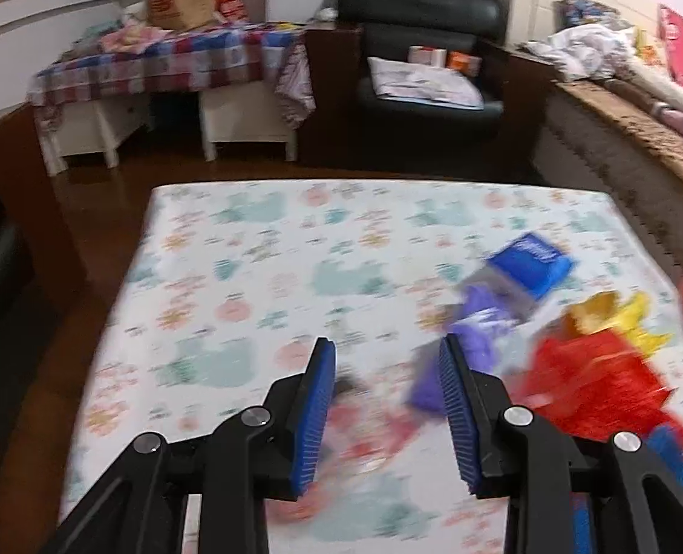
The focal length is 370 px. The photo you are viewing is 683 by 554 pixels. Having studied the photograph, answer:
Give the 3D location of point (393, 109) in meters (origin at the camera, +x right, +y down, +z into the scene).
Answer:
(0.162, -0.551, 1.126)

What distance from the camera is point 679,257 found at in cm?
58.7

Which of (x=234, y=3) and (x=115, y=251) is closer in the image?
(x=115, y=251)

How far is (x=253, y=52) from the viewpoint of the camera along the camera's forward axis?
1.094 meters

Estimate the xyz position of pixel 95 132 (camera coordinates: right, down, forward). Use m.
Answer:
(-1.117, -0.607, 1.300)

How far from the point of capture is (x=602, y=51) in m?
0.969

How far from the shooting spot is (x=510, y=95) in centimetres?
110.9

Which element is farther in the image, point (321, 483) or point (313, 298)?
point (313, 298)

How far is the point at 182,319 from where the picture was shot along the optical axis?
0.795 feet

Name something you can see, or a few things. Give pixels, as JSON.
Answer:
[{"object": "blurred purple wrapper", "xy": [470, 337]}]

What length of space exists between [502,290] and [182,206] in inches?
11.34

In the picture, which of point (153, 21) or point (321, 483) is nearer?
point (321, 483)

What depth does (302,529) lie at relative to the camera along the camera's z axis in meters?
0.150

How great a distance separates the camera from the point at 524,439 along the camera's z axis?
67 mm

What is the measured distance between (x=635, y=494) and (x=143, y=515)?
9.1 centimetres

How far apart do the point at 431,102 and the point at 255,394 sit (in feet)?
3.822

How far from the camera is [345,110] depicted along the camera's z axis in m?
1.199

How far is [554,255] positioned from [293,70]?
1.131 meters
